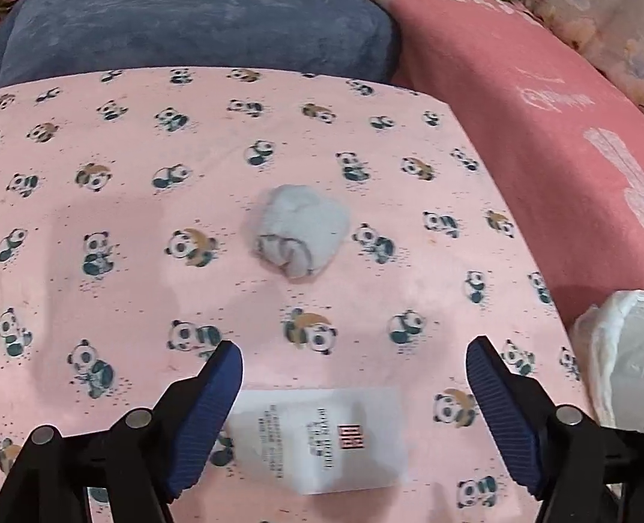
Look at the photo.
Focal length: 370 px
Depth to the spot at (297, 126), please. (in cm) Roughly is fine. 34 cm
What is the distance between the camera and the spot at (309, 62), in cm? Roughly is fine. 58 cm
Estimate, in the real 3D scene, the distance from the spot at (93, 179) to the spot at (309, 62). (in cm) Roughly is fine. 46 cm
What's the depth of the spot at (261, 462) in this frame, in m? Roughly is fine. 0.19 m
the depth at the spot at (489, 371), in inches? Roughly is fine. 4 in
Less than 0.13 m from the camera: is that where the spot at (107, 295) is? no
